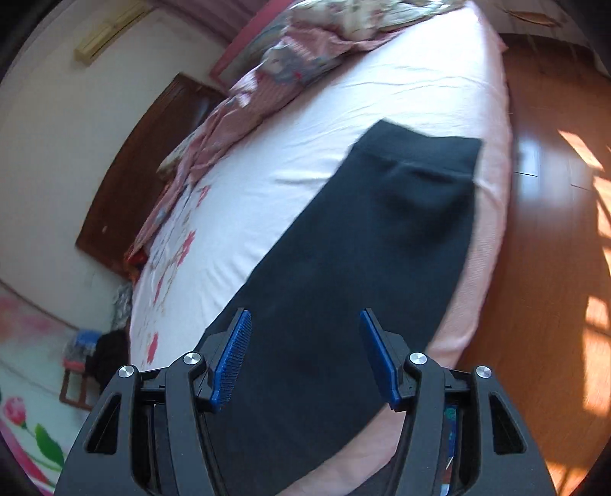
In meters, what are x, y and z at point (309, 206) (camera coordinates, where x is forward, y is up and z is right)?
(0.278, 0.058, 0.004)

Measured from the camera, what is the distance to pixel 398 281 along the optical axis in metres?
0.167

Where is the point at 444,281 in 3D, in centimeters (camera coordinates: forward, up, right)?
(14.3, -1.8, 9.5)

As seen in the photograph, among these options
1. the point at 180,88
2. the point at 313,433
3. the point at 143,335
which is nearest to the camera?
the point at 313,433

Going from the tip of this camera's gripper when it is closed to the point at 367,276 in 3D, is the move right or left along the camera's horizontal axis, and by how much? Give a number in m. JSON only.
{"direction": "right", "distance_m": 0.049}

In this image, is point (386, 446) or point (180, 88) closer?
point (386, 446)

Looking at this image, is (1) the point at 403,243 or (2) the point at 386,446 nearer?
(2) the point at 386,446

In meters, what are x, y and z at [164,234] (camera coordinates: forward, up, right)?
(0.998, 0.104, -0.689)

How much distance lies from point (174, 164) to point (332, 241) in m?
1.463

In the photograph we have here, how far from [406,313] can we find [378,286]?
0.033 meters

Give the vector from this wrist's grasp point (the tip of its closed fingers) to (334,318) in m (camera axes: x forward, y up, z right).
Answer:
(0.062, -0.016, 0.022)

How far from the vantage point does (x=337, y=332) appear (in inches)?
7.25

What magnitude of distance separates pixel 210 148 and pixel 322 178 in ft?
2.501

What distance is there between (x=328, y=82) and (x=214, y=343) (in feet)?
1.799

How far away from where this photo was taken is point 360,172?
244 millimetres

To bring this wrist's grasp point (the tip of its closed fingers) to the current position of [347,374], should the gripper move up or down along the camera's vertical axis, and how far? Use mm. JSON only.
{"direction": "down", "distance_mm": 53}

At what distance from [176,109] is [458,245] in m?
2.237

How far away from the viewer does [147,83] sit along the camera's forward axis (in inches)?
51.43

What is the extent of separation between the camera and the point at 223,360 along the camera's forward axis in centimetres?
7.5

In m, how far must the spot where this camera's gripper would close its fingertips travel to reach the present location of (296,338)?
0.088

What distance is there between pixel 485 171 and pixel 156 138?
2.157 meters

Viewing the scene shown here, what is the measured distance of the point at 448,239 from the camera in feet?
0.498

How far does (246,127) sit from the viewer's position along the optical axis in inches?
24.83

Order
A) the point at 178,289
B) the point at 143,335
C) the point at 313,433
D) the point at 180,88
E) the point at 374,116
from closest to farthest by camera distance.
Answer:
the point at 313,433
the point at 374,116
the point at 178,289
the point at 143,335
the point at 180,88

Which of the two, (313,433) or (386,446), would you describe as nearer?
(386,446)

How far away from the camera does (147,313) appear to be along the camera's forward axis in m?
0.723

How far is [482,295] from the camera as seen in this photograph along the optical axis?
0.399 feet
